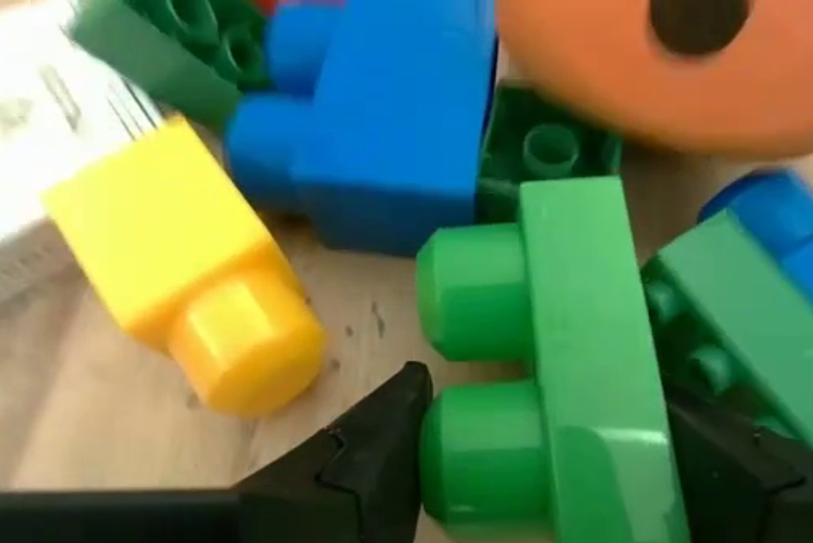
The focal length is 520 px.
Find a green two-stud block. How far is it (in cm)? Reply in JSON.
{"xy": [181, 45], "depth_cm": 11.7}
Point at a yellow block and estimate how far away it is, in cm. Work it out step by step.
Location: (184, 263)
Edges: (112, 156), (277, 404)
Span in pixels = sqrt((277 - 112)**2 + (404 - 156)**2) = 298 px
Physical span ~ 6.0 cm
Distance = focal length * physical span / span in pixels = 520 * 6.0 / 298 = 10.5 cm
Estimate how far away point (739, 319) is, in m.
0.092
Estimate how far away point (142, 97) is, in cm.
12.7
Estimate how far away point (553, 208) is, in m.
0.094
